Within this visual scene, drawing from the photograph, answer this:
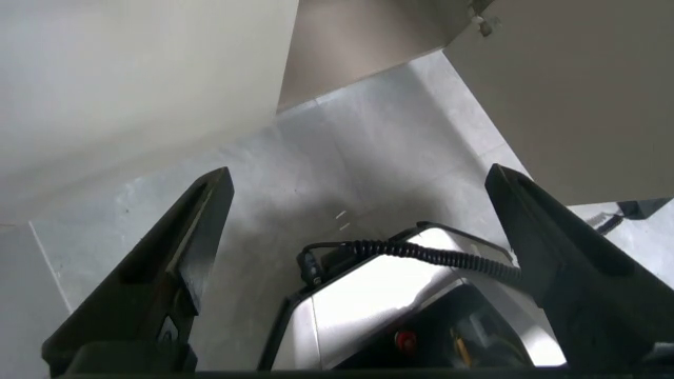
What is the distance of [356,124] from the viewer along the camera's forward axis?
2.307 ft

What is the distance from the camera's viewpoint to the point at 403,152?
28.60 inches

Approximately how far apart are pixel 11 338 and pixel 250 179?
0.394 meters

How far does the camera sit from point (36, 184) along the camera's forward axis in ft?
1.134

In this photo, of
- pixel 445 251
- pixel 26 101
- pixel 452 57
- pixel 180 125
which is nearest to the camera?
pixel 26 101

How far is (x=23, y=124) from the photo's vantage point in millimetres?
246

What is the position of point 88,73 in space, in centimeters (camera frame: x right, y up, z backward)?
(-16.7, 8.1, -22.9)

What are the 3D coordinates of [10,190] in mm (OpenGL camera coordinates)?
(-317, 3, -328)

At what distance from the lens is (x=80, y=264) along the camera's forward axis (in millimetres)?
566

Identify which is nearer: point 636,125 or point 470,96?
point 636,125

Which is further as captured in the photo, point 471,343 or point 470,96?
point 470,96

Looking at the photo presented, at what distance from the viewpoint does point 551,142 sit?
58.0cm

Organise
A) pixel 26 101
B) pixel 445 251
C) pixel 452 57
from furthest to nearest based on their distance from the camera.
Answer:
pixel 452 57, pixel 445 251, pixel 26 101

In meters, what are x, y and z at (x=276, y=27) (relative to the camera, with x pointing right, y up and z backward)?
(-0.051, 0.142, -0.292)

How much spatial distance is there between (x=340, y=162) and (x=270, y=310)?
319mm

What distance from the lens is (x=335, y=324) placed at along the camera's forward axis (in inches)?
17.87

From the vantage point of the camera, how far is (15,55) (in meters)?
0.186

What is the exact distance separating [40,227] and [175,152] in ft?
0.998

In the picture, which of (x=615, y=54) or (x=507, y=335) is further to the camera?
(x=507, y=335)

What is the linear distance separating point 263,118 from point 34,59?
32.8 cm

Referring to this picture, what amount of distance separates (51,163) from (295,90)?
0.338 meters

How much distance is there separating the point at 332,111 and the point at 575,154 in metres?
0.435

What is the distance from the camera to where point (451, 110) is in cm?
76.3
